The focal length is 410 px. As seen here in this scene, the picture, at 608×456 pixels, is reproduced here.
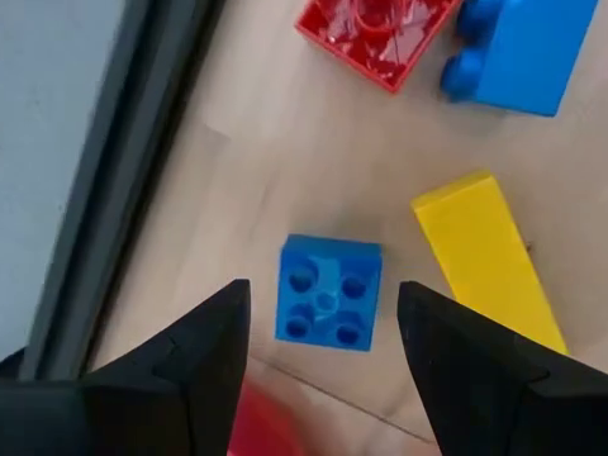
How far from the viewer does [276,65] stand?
0.128 meters

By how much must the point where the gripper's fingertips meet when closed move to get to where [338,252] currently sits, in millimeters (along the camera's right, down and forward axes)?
(4, -13, 15)

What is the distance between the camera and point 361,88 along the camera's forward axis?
127 millimetres

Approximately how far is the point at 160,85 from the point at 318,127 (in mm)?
49

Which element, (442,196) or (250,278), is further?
(250,278)

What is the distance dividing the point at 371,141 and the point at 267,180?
0.036 m

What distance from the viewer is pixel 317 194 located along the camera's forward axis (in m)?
0.138

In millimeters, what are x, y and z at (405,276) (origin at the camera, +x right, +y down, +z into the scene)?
(35, 17, 142)

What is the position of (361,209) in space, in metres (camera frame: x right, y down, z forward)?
(0.019, -0.006, 0.138)

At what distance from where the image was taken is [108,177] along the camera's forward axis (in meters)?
0.127

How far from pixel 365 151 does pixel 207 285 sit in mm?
76

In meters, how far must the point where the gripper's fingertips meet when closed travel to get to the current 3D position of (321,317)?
0.018

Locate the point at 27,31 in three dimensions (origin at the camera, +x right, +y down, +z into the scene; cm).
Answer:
(-9.3, -6.6, 13.3)

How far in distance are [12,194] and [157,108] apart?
0.272ft

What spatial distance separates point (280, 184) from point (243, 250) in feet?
0.091

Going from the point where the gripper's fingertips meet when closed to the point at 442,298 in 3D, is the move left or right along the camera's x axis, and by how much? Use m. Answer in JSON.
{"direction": "right", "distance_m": 0.024}

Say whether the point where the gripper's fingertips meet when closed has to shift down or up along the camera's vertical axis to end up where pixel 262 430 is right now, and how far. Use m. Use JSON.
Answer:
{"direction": "down", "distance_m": 0.053}

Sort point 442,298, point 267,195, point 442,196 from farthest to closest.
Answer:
point 267,195, point 442,196, point 442,298

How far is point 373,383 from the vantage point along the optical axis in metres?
0.156

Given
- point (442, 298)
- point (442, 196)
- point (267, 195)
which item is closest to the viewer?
point (442, 298)

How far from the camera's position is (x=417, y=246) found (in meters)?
0.139

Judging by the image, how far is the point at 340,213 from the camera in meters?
0.139

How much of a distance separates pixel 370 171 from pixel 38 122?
120 mm

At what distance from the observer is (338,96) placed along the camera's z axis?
0.129m

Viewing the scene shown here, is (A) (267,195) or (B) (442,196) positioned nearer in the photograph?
(B) (442,196)

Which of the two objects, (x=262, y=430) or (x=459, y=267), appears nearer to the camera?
(x=459, y=267)

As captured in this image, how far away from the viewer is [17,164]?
151mm
